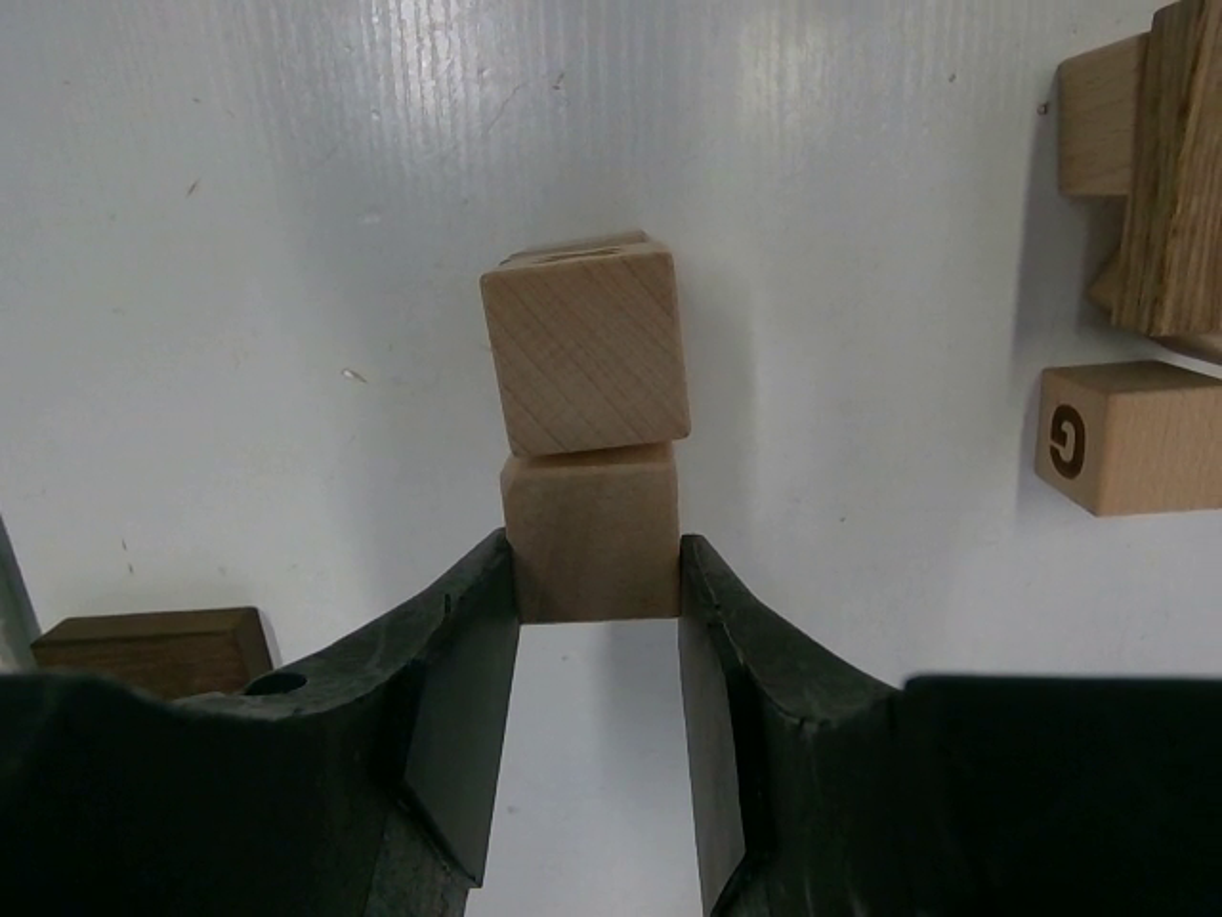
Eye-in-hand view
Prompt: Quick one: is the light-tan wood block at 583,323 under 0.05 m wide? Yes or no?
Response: yes

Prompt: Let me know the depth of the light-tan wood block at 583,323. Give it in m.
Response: 0.116 m.

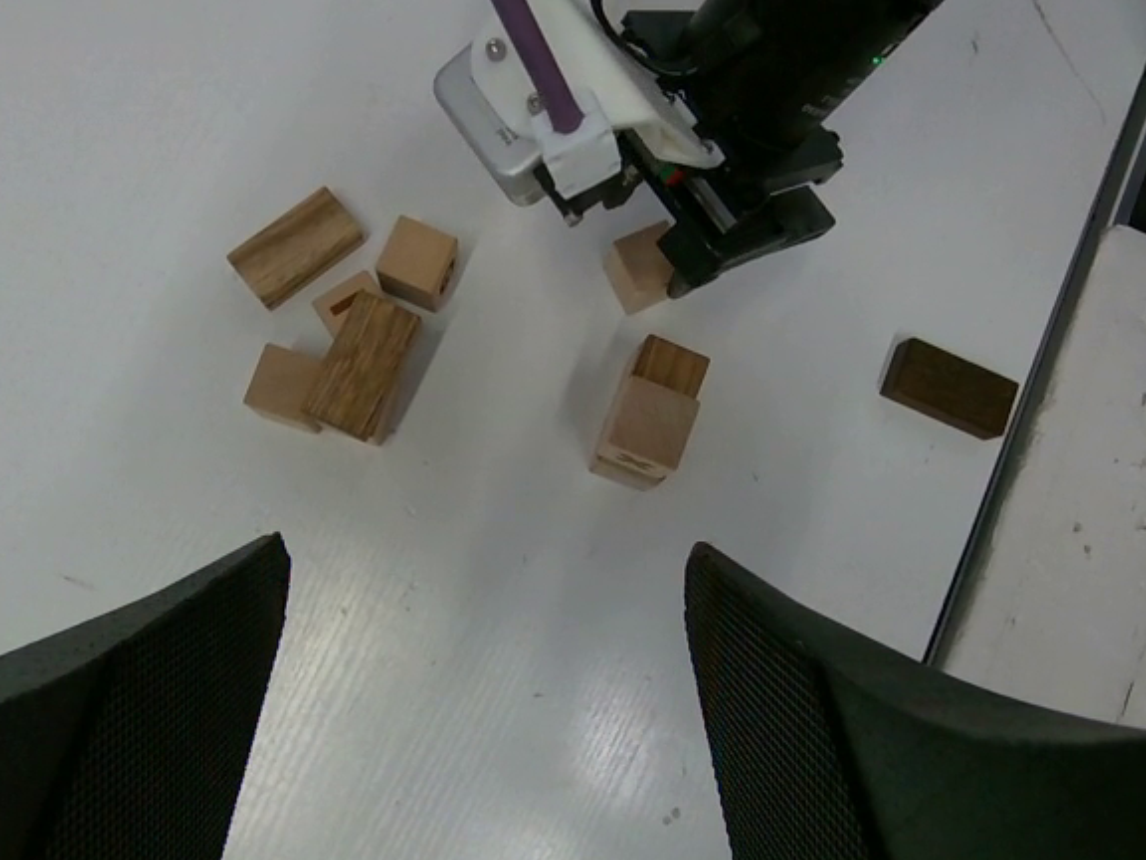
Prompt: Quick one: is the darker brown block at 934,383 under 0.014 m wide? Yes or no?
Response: no

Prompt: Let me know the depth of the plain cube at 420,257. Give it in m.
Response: 0.359 m.

